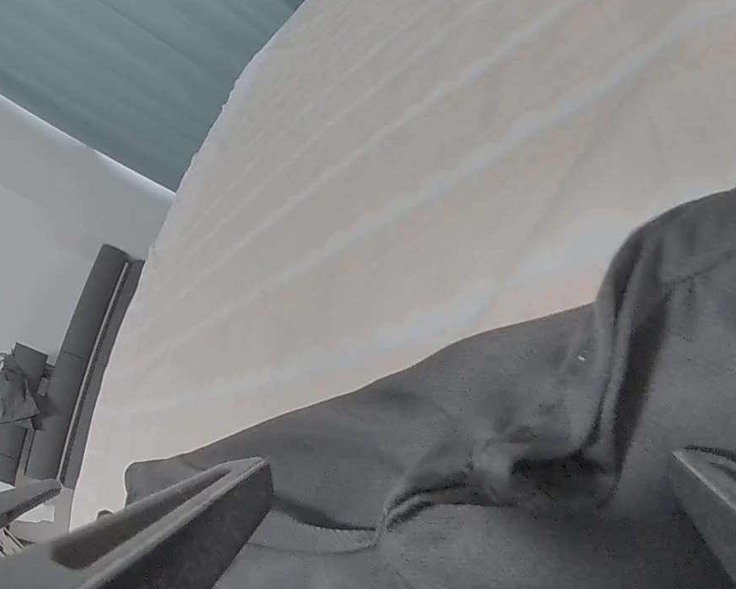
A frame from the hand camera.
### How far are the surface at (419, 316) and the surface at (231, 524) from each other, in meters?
0.120

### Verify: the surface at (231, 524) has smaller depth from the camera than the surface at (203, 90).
Yes.

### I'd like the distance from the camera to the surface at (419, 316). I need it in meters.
0.186

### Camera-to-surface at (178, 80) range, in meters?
1.749

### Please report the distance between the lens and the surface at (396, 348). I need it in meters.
0.191

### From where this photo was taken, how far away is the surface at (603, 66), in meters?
0.149

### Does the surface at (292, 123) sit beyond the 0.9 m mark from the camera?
No.

